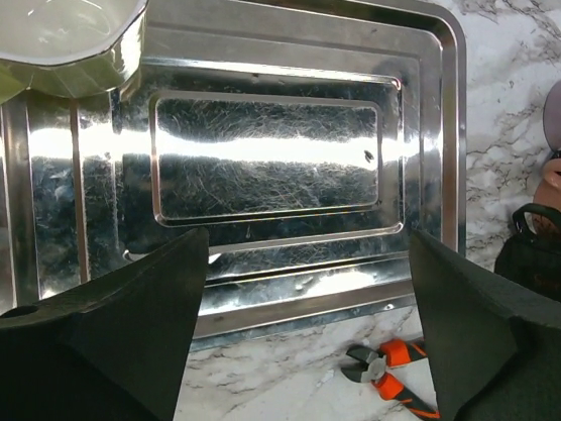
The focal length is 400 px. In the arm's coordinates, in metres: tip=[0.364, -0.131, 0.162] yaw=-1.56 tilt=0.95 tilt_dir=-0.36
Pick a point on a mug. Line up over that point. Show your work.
Mug: pixel (73, 7)
Spot straight below the gripper: (224, 213)
Offset right in the picture ≈ -0.090 m
Offset up in the picture ≈ 0.124 m
Picture right, in the arm's axes = (cos(yaw), sin(yaw)) = (cos(-1.56), sin(-1.56)) = (0.011, -1.000)
Picture up, in the arm's axes = (-sin(yaw), cos(yaw)) = (1.000, 0.011)
Move = offset right × picture right + offset up × picture up = -0.090 × (0.011, -1.000) + 0.124 × (1.000, 0.011) = (0.123, 0.091) m
Target = tip + move = (0.364, -0.131) + (0.123, 0.091) = (0.487, -0.040) m
Distance to move = √(0.123² + 0.091²) = 0.153 m
Lined up already (within 0.02 m)? 0.153 ≥ 0.02, so no
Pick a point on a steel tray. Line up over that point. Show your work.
Steel tray: pixel (288, 120)
Spot straight below the gripper: (224, 213)
Offset right in the picture ≈ 0.047 m
Offset up in the picture ≈ 0.068 m
Picture right, in the arm's axes = (cos(yaw), sin(yaw)) = (cos(-1.56), sin(-1.56)) = (0.011, -1.000)
Picture up, in the arm's axes = (-sin(yaw), cos(yaw)) = (1.000, 0.011)
Move = offset right × picture right + offset up × picture up = 0.047 × (0.011, -1.000) + 0.068 × (1.000, 0.011) = (0.069, -0.046) m
Target = tip + move = (0.364, -0.131) + (0.069, -0.046) = (0.433, -0.177) m
Distance to move = √(0.069² + (-0.046)²) = 0.083 m
Lined up already (within 0.02 m)? 0.083 ≥ 0.02, so no
